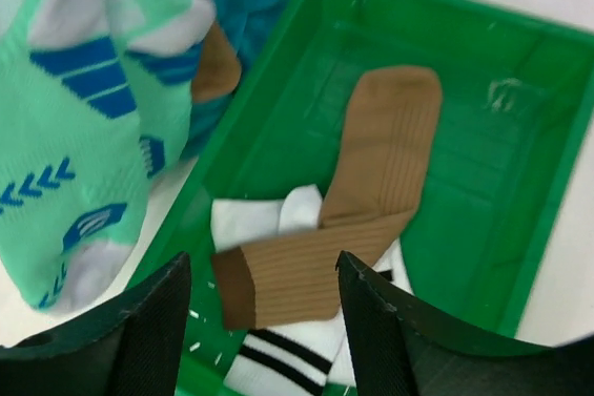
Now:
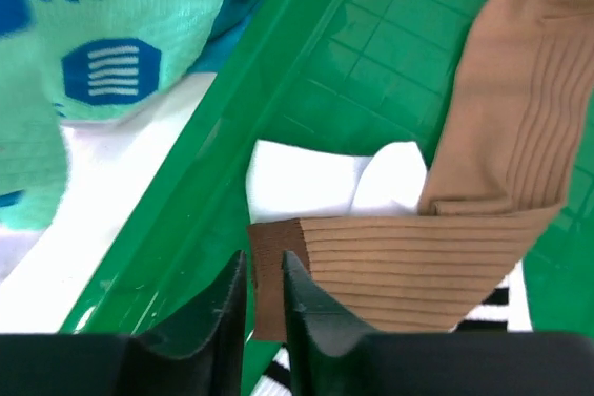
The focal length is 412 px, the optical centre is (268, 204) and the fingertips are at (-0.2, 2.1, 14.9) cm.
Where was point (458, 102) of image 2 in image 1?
[342, 155]
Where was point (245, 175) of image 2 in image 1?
[210, 224]
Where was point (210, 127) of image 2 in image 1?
[194, 193]
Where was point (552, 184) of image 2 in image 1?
[406, 197]
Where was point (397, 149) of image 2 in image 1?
[300, 190]
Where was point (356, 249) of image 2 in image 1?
[278, 258]
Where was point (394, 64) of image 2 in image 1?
[305, 138]
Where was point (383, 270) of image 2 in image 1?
[297, 268]
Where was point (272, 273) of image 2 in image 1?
[228, 284]
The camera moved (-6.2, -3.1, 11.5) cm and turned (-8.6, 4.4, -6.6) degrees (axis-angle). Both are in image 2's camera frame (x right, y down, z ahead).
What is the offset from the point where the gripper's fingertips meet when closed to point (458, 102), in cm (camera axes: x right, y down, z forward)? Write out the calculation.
Same point in image 1: (342, 155)
Lens distortion: small
Without the rotation = (342, 155) rotated by (8.6, -4.4, 6.6) degrees = (320, 99)
Parallax in x = 320 - 458 = -138 px
Pixels from centre = 320 - 268 = 52 px
Depth = (focal length · move right - pixels from centre · move ahead) / parallax = (412 · (-6.2) - 52 · 11.5) / (-138) = (-2554.4 - 598) / (-138) = -3152.4 / (-138) = 22.8 cm
Right of the camera = (x - centre x) · depth / focal length = (458 - 268) · 22.8 / 412 = 10.5 cm
Down from the camera = (y - centre y) · depth / focal length = (102 - 204) · 22.8 / 412 = -5.6 cm
Offset = (right, down, depth) - fingertips = (10.5, -5.6, 22.8) - (-0.2, 2.1, 14.9) = (10.7, -7.7, 7.9) cm
Is that point where the fingertips would close? no
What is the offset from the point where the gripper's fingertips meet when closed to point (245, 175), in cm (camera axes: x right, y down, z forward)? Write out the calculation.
Same point in image 1: (210, 224)
Lens distortion: small
Without the rotation = (210, 224) rotated by (8.6, -4.4, 6.6) degrees = (179, 153)
Parallax in x = 179 - 245 = -66 px
Pixels from centre = 179 - 268 = -89 px
Depth = (focal length · move right - pixels from centre · move ahead) / parallax = (412 · (-6.2) - (-89) · 11.5) / (-66) = (-2554.4 - (-1023.5)) / (-66) = -1530.9 / (-66) = 23.2 cm
Right of the camera = (x - centre x) · depth / focal length = (245 - 268) · 23.2 / 412 = -1.3 cm
Down from the camera = (y - centre y) · depth / focal length = (175 - 204) · 23.2 / 412 = -1.6 cm
Offset = (right, down, depth) - fingertips = (-1.3, -1.6, 23.2) - (-0.2, 2.1, 14.9) = (-1.1, -3.7, 8.3) cm
Is that point where the fingertips would close? no
